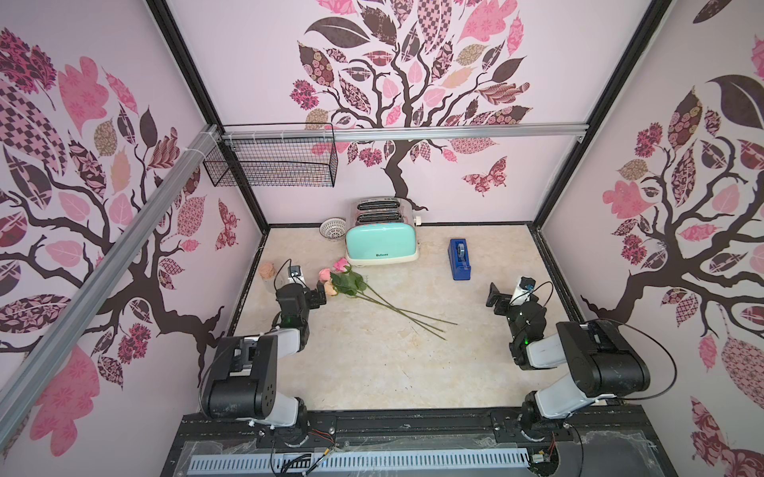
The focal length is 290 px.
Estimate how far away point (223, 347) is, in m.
0.48
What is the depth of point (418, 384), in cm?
83.2
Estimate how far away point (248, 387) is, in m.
0.45
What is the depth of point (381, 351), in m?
0.90
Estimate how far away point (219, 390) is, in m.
0.45
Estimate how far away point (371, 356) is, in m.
0.89
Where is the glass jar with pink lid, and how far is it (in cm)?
(266, 268), 95.2 cm
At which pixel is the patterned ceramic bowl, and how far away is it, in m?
(332, 228), 1.193 m
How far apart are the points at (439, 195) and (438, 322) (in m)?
0.53
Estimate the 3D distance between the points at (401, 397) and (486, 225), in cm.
76.9
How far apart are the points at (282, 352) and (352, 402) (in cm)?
32.2
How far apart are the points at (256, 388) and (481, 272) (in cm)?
84.9
